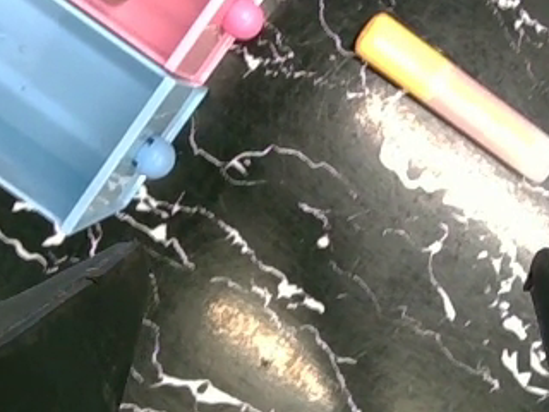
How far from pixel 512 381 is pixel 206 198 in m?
0.187

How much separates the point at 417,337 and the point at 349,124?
4.57 inches

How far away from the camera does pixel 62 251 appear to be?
349 mm

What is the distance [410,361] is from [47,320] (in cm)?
27.2

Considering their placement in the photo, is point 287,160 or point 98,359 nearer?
point 98,359

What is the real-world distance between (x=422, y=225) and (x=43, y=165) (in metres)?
0.185

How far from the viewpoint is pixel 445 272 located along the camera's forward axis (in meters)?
0.343

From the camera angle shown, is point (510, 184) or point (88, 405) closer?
point (88, 405)

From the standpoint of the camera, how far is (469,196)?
339 millimetres

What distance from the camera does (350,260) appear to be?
344mm

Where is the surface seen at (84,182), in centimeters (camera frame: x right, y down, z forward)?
(-8.9, -1.1, 33.0)

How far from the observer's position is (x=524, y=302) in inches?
13.50

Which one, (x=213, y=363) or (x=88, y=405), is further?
(x=213, y=363)

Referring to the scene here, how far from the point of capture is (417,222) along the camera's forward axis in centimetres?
34.1

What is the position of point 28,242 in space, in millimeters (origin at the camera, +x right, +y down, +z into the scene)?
(-122, 18, 349)

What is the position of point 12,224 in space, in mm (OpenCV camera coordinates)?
(-129, 9, 349)

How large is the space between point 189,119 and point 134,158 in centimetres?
5.1

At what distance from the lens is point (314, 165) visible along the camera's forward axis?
1.118 feet

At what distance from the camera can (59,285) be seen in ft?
0.392

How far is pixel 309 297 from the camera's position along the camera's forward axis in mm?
346

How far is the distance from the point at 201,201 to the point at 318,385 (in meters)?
0.112
